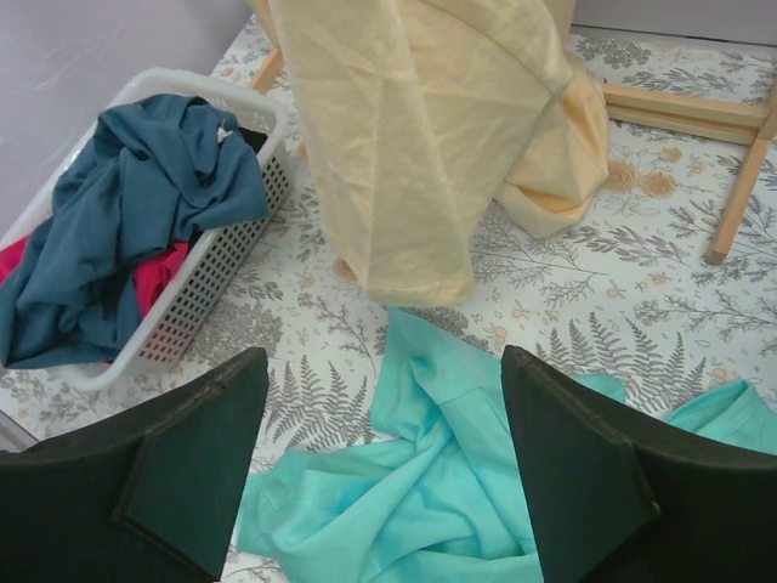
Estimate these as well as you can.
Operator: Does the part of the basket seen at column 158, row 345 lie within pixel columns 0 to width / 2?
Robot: Yes.
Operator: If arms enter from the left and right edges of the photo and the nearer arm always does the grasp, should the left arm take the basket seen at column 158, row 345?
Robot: Yes.
